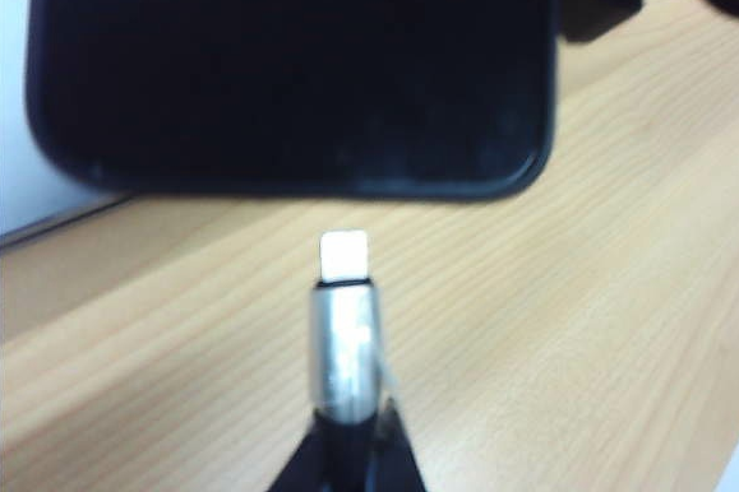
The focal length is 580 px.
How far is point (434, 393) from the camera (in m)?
0.188
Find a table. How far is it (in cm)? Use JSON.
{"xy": [569, 301], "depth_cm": 23.7}
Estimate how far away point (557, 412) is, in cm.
21.0
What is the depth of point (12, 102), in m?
0.139
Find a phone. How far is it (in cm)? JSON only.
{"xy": [291, 33], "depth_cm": 8.6}
